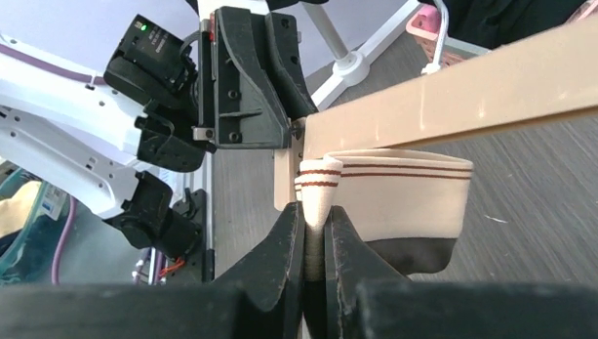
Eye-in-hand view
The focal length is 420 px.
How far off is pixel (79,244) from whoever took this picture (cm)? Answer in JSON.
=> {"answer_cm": 87.5}
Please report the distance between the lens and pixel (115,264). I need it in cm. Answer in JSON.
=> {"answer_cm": 76.7}
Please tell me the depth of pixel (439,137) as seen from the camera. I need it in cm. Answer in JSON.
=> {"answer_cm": 15.9}
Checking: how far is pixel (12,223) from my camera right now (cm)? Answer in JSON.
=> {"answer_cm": 87.7}
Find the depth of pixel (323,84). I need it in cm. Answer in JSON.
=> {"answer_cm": 70.9}
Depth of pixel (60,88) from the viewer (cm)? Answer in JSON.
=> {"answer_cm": 40.6}
